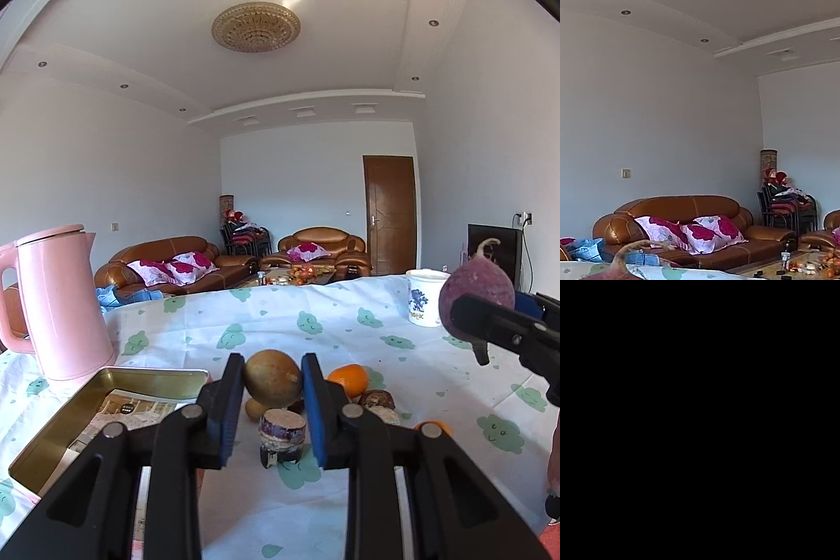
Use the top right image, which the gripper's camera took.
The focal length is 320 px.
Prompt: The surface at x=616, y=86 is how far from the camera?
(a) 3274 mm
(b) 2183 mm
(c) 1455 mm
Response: (a)

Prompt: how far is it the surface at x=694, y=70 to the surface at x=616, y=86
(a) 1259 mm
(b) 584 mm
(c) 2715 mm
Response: (a)

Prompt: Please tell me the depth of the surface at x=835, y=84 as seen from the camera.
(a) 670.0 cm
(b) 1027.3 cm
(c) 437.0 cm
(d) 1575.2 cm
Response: (c)

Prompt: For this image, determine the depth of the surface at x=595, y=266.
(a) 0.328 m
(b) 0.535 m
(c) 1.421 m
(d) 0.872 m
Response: (b)

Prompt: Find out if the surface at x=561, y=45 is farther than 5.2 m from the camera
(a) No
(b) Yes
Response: (a)

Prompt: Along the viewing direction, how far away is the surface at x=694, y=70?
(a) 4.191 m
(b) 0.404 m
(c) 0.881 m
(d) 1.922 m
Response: (a)

